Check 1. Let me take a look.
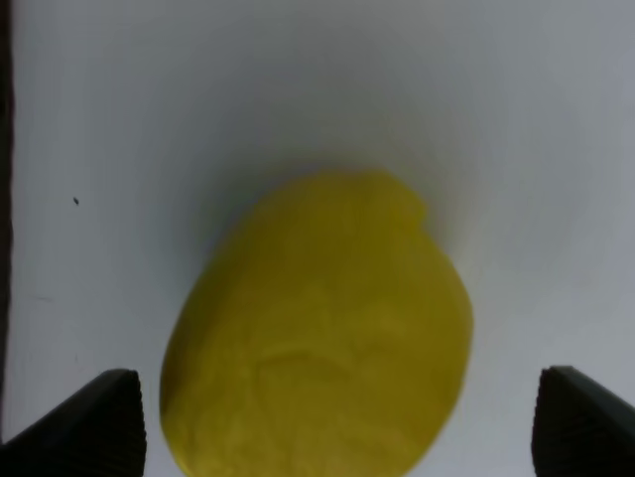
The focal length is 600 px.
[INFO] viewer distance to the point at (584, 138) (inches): 6.1
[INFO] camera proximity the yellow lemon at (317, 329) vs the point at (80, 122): yellow lemon at (317, 329)
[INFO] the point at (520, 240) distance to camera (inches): 6.6
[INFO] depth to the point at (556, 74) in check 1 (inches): 5.9
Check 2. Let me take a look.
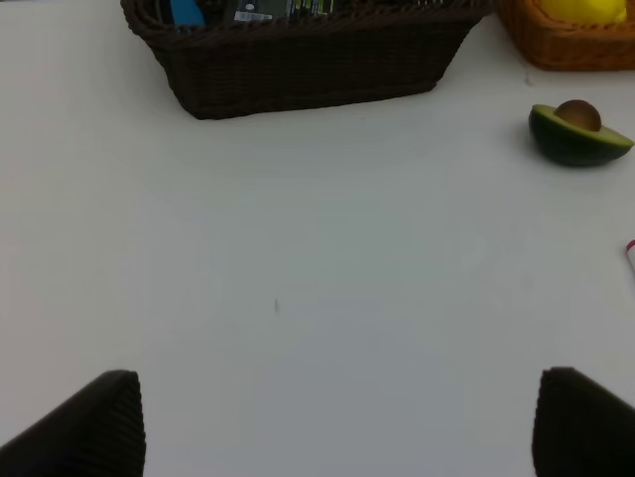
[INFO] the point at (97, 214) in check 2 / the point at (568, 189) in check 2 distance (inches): 15.3
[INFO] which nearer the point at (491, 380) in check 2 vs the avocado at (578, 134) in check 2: point at (491, 380) in check 2
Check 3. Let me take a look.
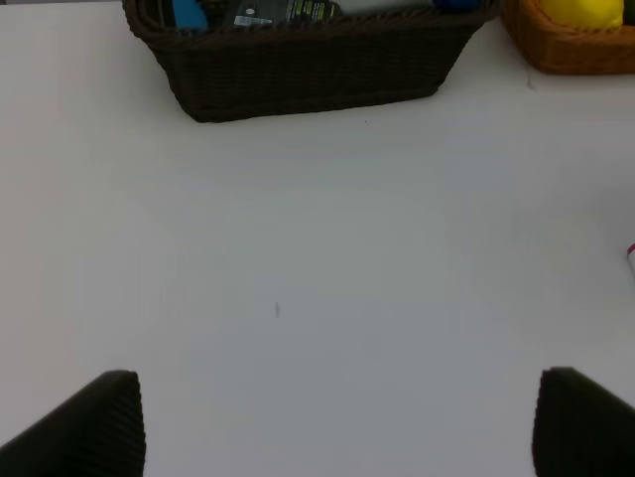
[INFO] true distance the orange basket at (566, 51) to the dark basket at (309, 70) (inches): 10.3
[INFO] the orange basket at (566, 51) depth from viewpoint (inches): 23.0
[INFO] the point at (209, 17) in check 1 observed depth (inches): 6.4
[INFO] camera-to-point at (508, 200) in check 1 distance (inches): 6.4
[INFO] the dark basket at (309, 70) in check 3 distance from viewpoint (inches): 19.7
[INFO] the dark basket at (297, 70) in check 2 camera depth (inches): 19.8
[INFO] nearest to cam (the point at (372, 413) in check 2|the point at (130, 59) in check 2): point at (372, 413) in check 2
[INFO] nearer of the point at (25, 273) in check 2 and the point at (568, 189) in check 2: point at (25, 273) in check 2
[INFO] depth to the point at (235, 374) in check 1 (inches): 4.9
